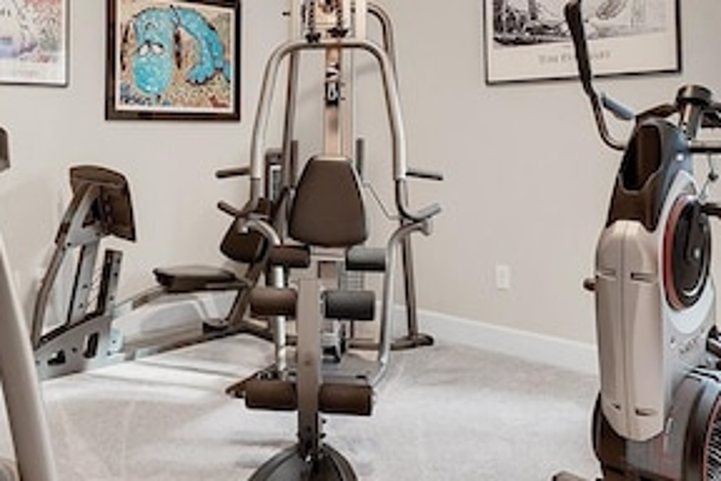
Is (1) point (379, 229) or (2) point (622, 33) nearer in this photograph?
(2) point (622, 33)

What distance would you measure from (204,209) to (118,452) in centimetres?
204

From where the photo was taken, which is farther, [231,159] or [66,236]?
[231,159]

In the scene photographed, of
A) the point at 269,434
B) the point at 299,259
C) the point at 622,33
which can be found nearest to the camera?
the point at 299,259

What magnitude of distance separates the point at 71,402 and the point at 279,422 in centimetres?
88

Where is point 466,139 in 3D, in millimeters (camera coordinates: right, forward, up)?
(548, 4140, 557)

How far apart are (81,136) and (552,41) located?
8.02 ft

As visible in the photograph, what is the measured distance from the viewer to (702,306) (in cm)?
243

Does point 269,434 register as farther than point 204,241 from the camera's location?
No

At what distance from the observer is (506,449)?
293 cm

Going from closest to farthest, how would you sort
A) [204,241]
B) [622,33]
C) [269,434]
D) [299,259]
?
[299,259] < [269,434] < [622,33] < [204,241]

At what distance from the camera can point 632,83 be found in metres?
3.59

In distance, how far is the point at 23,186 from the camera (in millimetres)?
3623

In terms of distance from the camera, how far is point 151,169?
4.23 meters

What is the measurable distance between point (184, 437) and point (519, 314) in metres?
1.89

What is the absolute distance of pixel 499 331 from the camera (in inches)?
162

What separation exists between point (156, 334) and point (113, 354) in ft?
1.95

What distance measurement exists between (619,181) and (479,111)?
1816 millimetres

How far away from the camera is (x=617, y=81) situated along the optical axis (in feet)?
11.9

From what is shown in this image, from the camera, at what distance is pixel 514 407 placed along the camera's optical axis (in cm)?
336

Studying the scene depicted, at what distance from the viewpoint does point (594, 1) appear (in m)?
3.62

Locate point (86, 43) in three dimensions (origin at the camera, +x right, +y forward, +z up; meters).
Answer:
(-1.46, 3.80, 1.04)

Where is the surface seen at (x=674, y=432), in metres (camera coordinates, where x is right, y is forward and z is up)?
(0.83, 2.30, -0.50)
